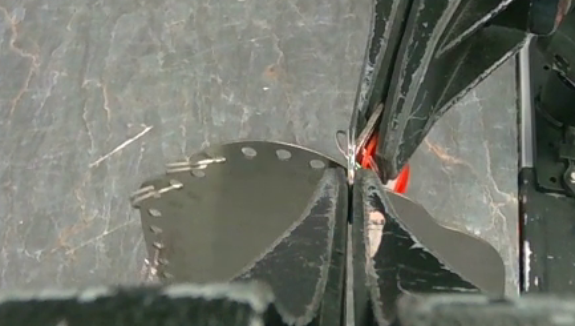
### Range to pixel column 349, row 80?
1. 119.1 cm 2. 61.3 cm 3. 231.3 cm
2. 61.3 cm

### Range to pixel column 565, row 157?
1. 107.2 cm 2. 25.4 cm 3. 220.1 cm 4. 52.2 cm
4. 52.2 cm

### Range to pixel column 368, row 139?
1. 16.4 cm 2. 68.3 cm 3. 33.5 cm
1. 16.4 cm

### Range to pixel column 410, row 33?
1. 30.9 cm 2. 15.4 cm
2. 15.4 cm

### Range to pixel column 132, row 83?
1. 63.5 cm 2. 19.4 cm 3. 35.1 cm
1. 63.5 cm

